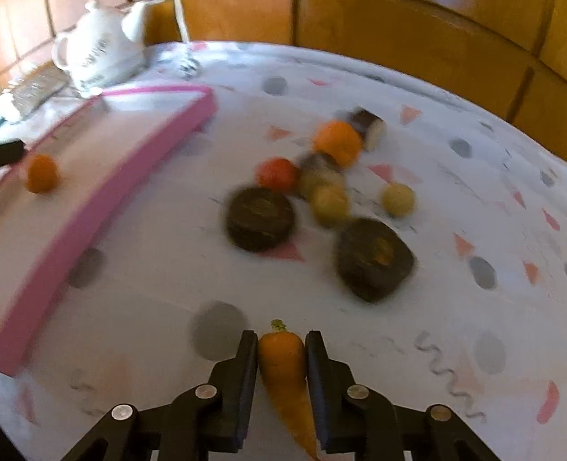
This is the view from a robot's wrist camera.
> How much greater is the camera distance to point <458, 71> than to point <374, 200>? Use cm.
11.6
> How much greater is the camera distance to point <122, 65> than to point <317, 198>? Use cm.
19.3
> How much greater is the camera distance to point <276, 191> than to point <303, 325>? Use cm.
3.6
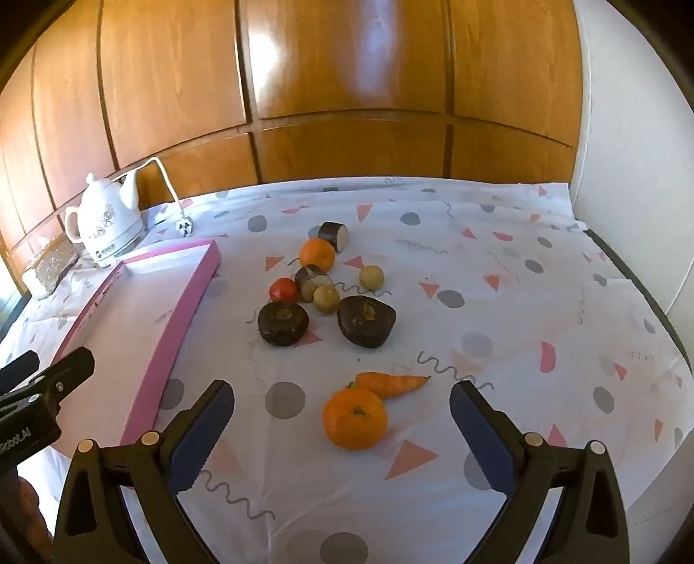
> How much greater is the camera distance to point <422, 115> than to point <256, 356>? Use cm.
18.8
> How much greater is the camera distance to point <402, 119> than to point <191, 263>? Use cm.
8.8
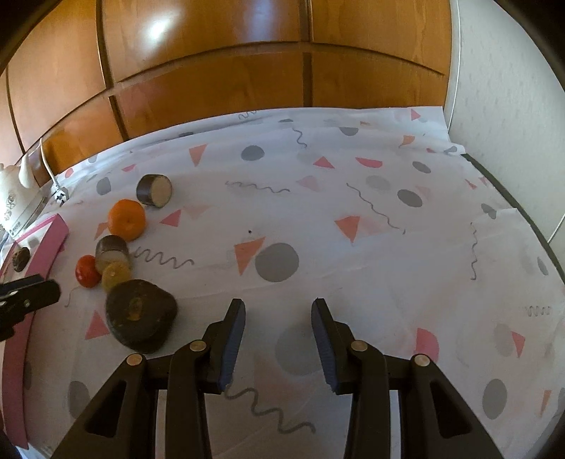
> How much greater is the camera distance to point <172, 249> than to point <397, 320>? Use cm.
5.3
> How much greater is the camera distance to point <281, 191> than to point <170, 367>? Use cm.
14.9
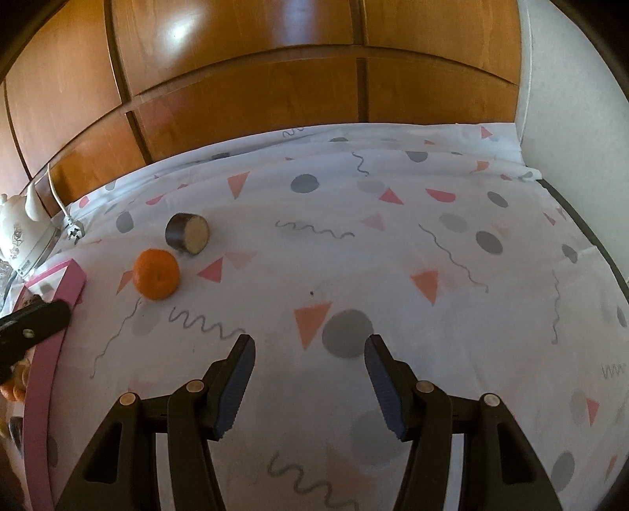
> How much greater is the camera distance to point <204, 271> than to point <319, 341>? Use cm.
4.9
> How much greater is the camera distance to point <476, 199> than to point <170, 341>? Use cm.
7.6
